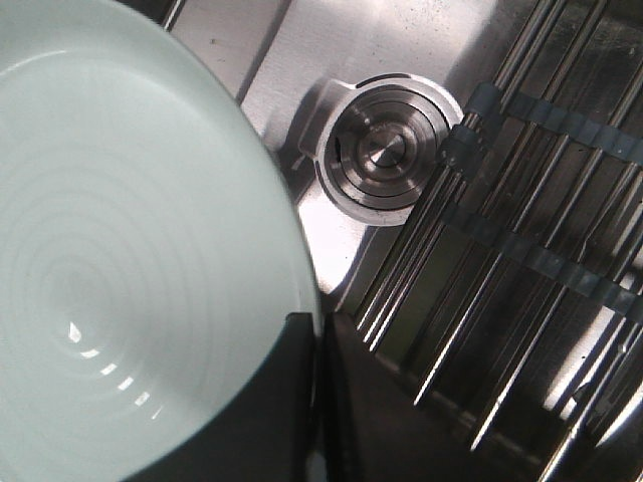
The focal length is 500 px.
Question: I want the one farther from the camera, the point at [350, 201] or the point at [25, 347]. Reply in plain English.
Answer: Seen from the camera, of the point at [350, 201] and the point at [25, 347] the further one is the point at [350, 201].

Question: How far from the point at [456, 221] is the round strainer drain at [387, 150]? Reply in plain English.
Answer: The distance of the round strainer drain at [387, 150] from the point at [456, 221] is about 15.1 cm.

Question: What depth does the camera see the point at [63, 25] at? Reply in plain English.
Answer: The distance from the camera to the point at [63, 25] is 14.6 cm.

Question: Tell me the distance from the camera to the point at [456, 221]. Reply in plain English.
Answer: The distance between the lens and the point at [456, 221] is 34.3 cm.

